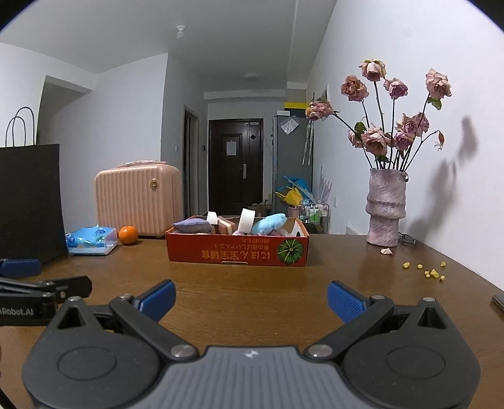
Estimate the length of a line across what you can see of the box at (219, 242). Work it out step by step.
Real size ~ 32.9 cm
Endpoints: (166, 242), (308, 242)
Size in pixels = 308 - 166 = 142 px
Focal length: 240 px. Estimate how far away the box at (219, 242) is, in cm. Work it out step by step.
Distance from the camera = focal length * real size / size in pixels = 240 * 32.9 / 142 = 55.6 cm
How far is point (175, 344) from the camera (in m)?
0.058
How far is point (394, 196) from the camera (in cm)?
61.1
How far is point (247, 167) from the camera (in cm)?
495.9
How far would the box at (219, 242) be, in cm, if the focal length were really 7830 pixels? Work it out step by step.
Distance from the camera = focal length * real size / size in pixels = 7830 * 32.9 / 142 = 1814.1 cm
